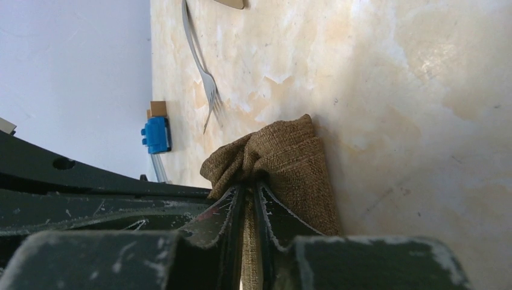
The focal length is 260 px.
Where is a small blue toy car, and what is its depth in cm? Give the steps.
Location: (157, 140)
Edge pixels: (153, 117), (158, 152)
Size in the image = √((158 - 153)² + (152 - 117)²) = 35 px
True size ≈ 5.6 cm
Depth = focal length · true size / size in the image = 260 · 5.6 / 35 = 41.6 cm
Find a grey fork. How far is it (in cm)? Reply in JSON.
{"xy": [208, 83], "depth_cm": 23.4}
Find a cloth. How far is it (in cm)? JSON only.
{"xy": [278, 153], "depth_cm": 11.4}
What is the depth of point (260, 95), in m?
0.16
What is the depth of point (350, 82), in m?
0.10
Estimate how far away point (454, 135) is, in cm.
6.9
